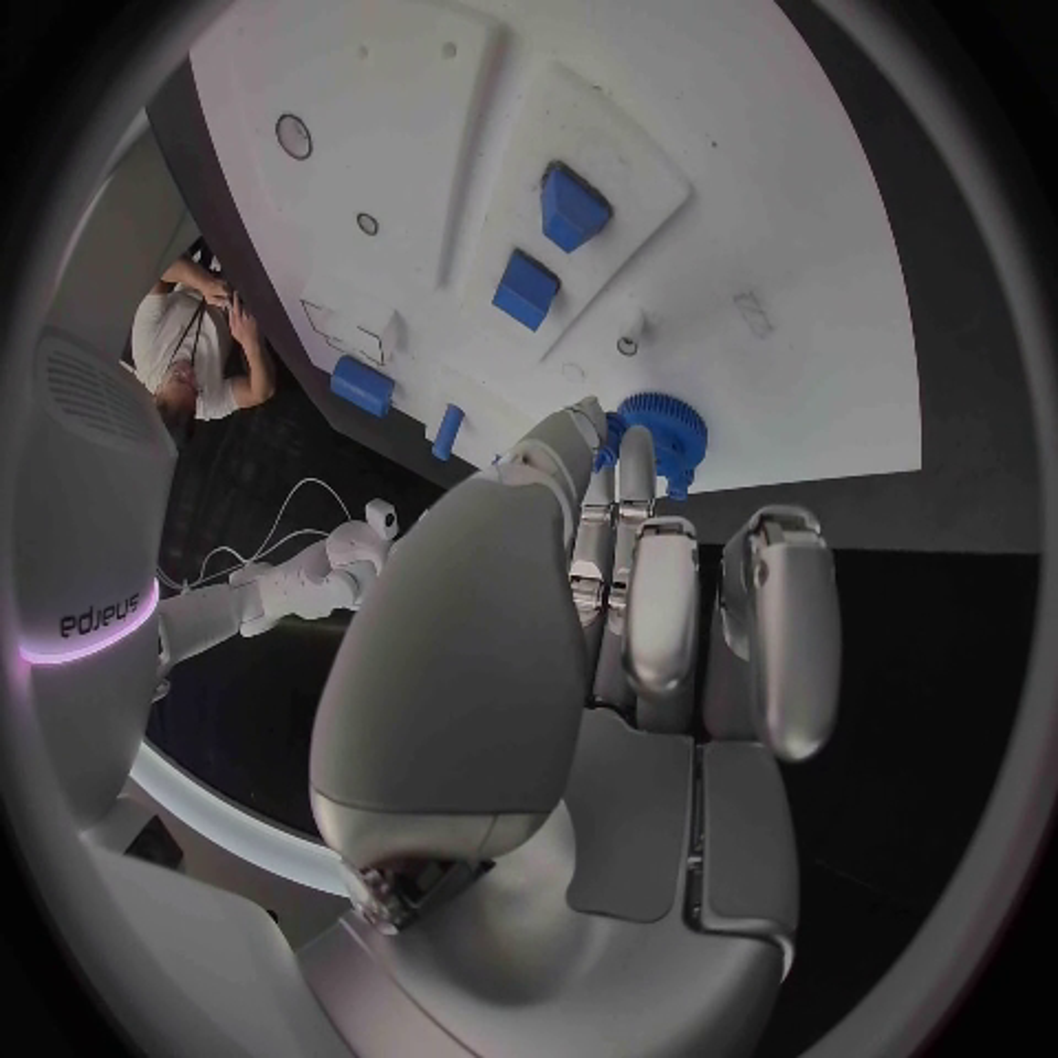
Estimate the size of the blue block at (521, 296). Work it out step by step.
Real span ~ 2.1 cm
Edge pixels: (511, 314), (540, 265)
Span in the image = sqrt((540 - 511)**2 + (314 - 265)**2) = 57 px
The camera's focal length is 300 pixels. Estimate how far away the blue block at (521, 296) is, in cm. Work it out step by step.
Distance from the camera = focal length * real span / span in the image = 300 * 2.1 / 57 = 11.1 cm
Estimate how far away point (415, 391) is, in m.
0.271
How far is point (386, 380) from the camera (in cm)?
26.2
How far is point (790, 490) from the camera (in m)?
0.157
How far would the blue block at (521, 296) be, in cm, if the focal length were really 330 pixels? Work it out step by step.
Distance from the camera = focal length * real span / span in the image = 330 * 2.1 / 57 = 12.2 cm
